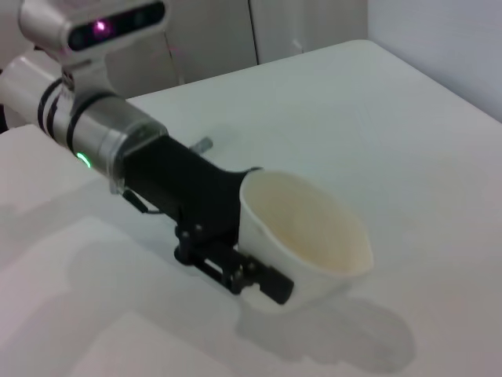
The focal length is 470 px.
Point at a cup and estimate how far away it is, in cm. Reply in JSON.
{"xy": [306, 236], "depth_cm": 32.7}
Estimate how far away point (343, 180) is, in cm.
52.7
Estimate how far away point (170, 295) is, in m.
0.423
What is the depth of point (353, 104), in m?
0.660
